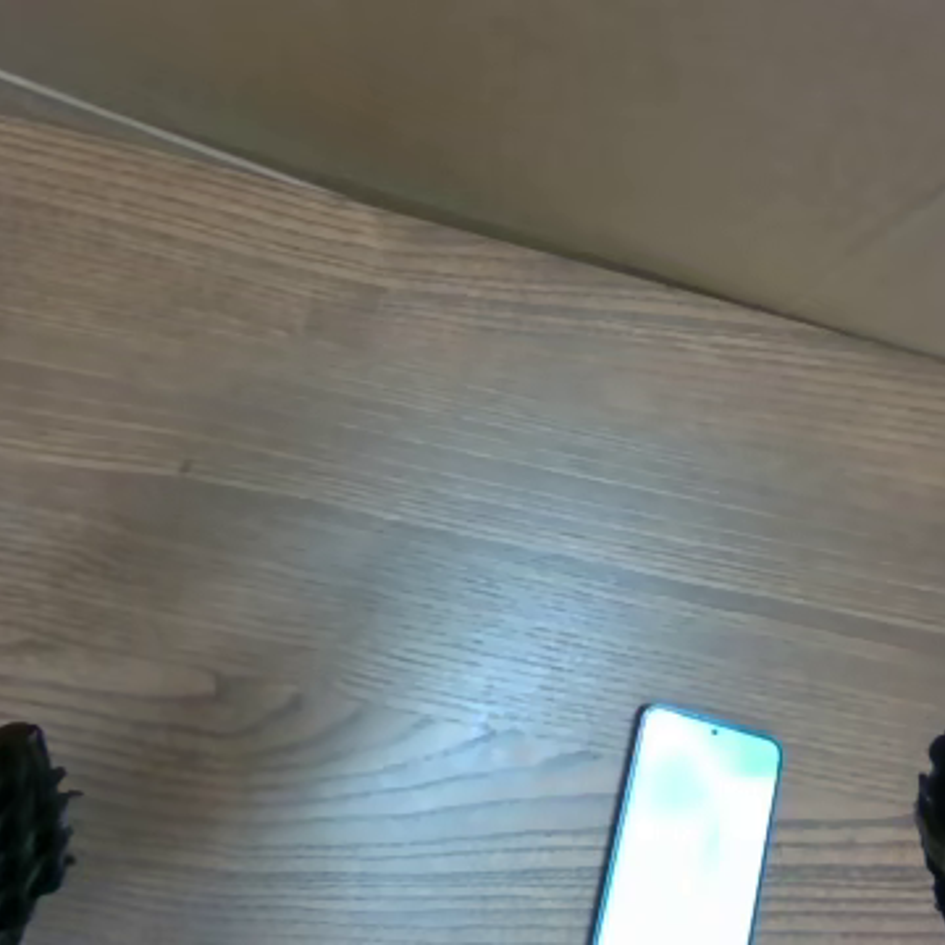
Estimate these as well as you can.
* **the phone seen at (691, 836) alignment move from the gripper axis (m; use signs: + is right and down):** 0.107, 0.263
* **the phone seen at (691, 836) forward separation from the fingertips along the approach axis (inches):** 8.6
